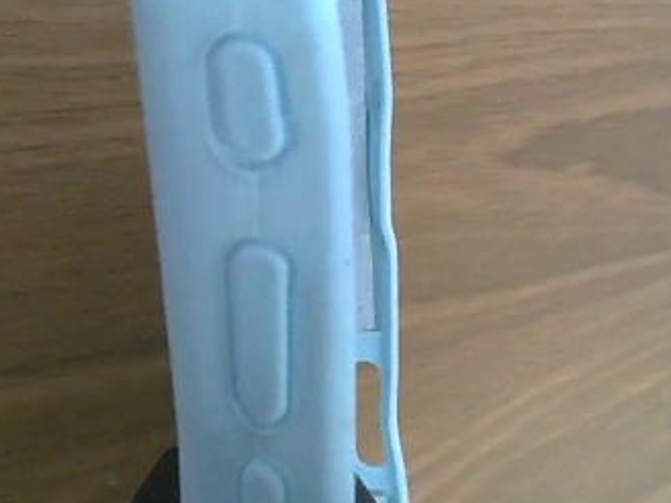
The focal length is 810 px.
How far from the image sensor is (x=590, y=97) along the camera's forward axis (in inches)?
7.49

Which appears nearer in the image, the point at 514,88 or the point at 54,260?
the point at 54,260

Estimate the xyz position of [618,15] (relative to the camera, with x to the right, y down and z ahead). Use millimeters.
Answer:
(68, -57, 198)

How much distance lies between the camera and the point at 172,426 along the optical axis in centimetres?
12.3

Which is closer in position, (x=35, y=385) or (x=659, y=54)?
(x=35, y=385)

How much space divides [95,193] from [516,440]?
0.343 feet

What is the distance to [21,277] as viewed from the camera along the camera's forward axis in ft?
0.354

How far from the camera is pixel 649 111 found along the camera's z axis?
20.5 cm

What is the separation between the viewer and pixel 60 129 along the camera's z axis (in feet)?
0.365

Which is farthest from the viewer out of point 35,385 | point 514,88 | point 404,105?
point 514,88

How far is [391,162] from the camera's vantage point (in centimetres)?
15.1

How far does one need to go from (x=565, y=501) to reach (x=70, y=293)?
4.82 inches

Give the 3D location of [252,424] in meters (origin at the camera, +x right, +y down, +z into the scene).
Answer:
(-0.006, 0.013, 0.061)

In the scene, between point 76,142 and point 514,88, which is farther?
point 514,88

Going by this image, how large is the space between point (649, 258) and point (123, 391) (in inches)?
5.48

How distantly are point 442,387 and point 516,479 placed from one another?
0.099 feet

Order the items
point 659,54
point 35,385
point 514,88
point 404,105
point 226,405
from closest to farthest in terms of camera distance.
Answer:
1. point 226,405
2. point 35,385
3. point 404,105
4. point 514,88
5. point 659,54

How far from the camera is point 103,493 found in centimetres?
11.6

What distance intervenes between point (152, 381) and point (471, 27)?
9.7 cm

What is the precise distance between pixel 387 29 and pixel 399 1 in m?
0.013

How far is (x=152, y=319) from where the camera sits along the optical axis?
0.121 m

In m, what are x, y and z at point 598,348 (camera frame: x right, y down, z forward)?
(0.059, 0.022, 0.191)

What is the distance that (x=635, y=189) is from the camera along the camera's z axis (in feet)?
0.659
